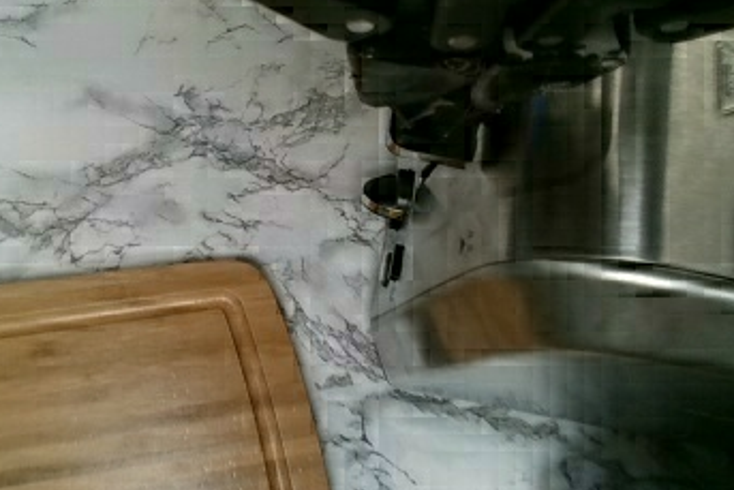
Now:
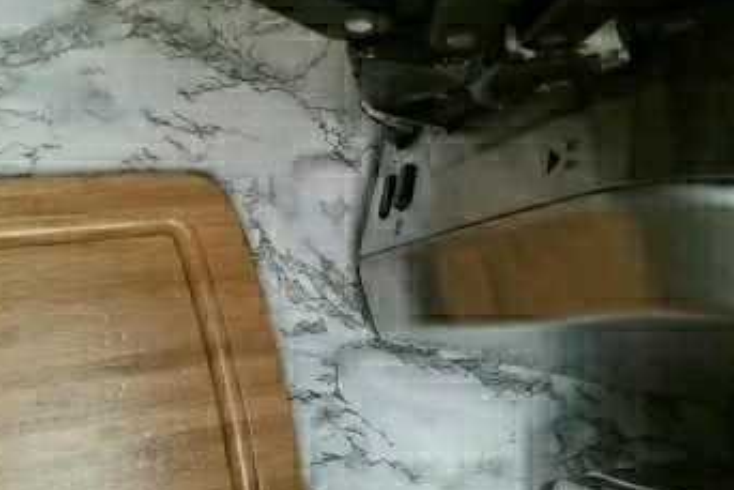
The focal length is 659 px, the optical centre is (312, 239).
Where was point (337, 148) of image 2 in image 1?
[355, 231]
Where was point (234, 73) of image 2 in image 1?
[270, 178]
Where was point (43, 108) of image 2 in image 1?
[128, 216]
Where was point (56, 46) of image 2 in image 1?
[136, 168]
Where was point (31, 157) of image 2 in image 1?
[118, 254]
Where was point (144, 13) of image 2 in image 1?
[201, 138]
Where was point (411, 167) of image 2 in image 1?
[400, 247]
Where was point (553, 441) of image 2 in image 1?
[562, 480]
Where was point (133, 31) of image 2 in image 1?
[193, 152]
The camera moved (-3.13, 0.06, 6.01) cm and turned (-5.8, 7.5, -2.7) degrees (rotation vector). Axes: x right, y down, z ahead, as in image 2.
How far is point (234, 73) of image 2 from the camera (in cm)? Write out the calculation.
Match in image 1: (270, 178)
Lens distortion: small
Corrected for the turn = (270, 178) rotated by (5.8, -7.5, 2.7) degrees = (185, 104)
Parallax in x = 185 − 234 = -49 px
Pixels from centre = 185 − 312 = -127 px
Depth = (focal length × move right − pixels from centre × move ahead) / parallax = (659 × (-3.13) − (-127) × 6.01) / (-49) = (-2062.67 − (-763.27)) / (-49) = -1299.4 / (-49) = 26.5 cm
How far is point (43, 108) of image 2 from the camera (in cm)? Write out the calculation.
Match in image 1: (128, 216)
Lens distortion: small
Corrected for the turn = (128, 216) rotated by (5.8, -7.5, 2.7) degrees = (32, 135)
Parallax in y = 135 − 108 = 27 px
Pixels from centre = 135 − 239 = -104 px
Depth = (focal length × move down − pixels from centre × move ahead) / parallax = (659 × 0.06 − (-104) × 6.01) / 27 = (39.54 − (-625.04)) / 27 = 664.58 / 27 = 24.6 cm
